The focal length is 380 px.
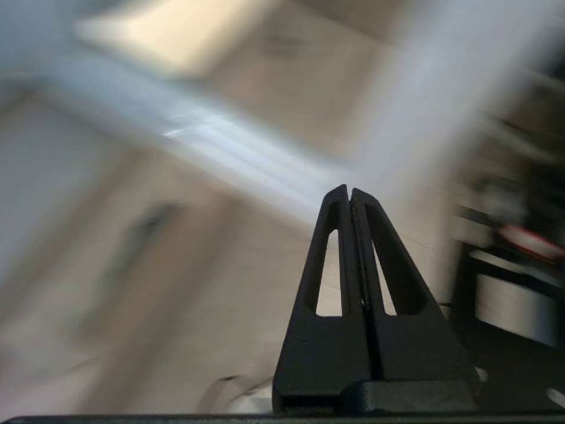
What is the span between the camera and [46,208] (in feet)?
1.274

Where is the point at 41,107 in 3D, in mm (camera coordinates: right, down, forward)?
(-265, -116, 445)

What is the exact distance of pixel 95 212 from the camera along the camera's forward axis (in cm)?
45.6

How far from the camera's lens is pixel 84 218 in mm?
436

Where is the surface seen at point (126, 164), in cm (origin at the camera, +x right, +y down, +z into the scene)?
(-18.5, -5.7, 47.2)

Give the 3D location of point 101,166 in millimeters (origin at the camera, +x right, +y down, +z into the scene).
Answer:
(-193, -49, 427)

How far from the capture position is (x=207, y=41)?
57.6cm

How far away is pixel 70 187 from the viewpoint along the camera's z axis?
15.91 inches

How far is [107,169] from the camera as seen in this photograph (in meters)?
0.437

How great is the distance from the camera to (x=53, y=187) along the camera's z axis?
40.1cm

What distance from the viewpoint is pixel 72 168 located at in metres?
0.415

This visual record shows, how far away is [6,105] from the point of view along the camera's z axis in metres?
0.432
